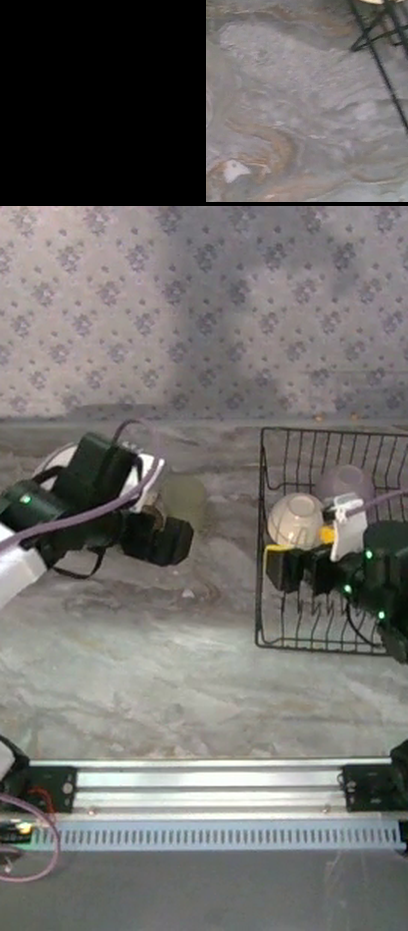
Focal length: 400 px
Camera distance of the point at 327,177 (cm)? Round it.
36 cm.
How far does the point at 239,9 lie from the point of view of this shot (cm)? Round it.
37 cm.
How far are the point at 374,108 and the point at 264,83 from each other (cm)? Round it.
11 cm.
